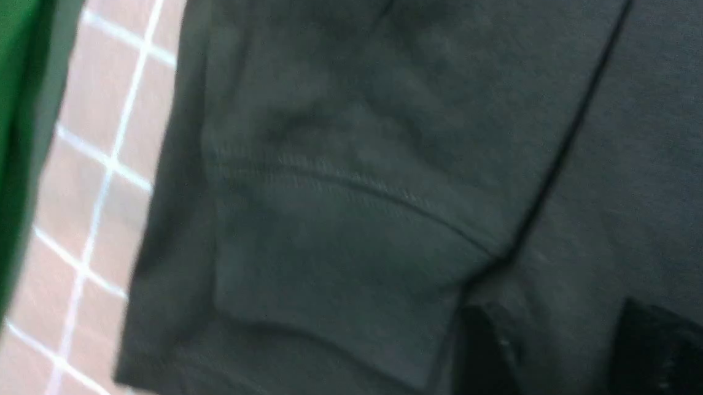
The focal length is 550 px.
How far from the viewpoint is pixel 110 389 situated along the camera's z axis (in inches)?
8.86

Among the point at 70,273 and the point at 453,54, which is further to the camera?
the point at 70,273

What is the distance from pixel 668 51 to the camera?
137 mm

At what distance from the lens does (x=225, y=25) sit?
0.178 m

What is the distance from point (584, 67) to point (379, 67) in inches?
2.19

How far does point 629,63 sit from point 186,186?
13.9 cm

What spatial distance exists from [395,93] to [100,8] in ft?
0.405

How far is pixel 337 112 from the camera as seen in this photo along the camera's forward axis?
0.171 metres

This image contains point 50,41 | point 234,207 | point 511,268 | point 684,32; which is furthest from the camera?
point 50,41

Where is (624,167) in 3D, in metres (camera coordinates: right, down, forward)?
(0.070, -0.008, 0.143)

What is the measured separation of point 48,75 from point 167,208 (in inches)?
3.19

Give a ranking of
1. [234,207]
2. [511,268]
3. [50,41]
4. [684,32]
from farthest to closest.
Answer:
[50,41]
[234,207]
[511,268]
[684,32]

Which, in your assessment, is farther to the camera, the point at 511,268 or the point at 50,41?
the point at 50,41

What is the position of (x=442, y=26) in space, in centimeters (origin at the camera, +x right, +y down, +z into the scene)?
(2.5, -4.7, 15.4)

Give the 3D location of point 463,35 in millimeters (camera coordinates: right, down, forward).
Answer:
(30, -44, 150)

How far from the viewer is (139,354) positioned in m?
0.210

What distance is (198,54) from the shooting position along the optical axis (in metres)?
0.187

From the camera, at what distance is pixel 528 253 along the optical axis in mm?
155

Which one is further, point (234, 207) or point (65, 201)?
point (65, 201)

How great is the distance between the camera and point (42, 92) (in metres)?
0.224

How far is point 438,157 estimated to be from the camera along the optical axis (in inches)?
6.24

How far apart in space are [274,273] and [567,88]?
0.105 m

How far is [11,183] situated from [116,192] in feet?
0.189
